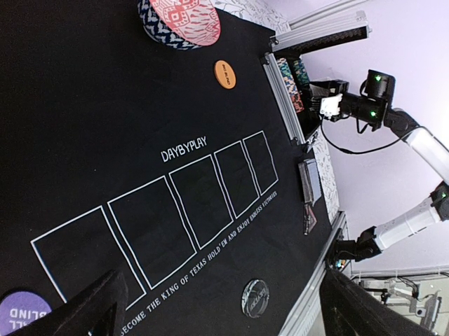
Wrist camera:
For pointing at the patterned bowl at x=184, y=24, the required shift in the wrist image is up.
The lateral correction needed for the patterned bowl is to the left.
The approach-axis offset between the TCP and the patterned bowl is 0.276 meters.
